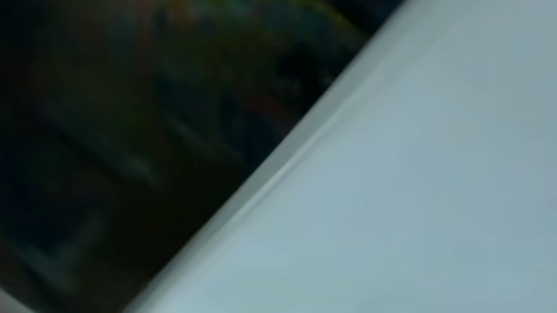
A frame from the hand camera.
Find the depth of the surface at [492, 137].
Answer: It's roughly 42.5 cm from the lens.
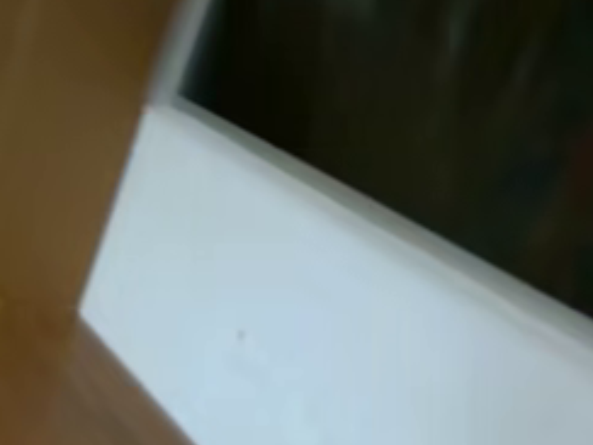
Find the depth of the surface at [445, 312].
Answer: It's roughly 78.8 cm from the lens.
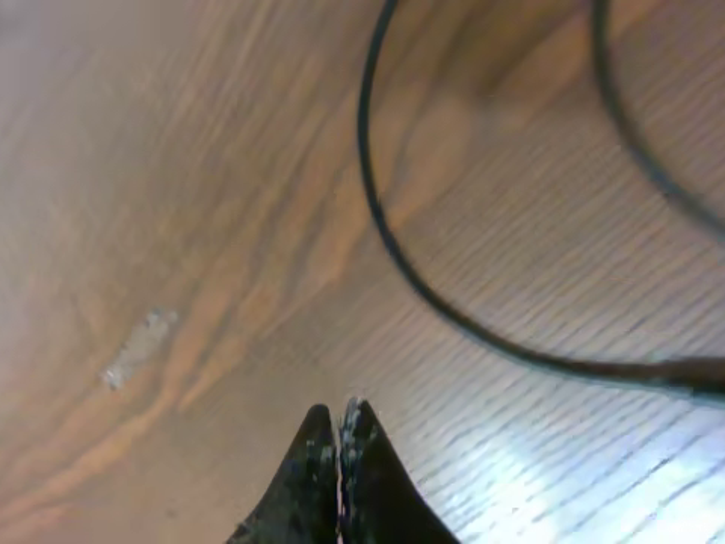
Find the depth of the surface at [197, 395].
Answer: It's roughly 26.9 cm from the lens.
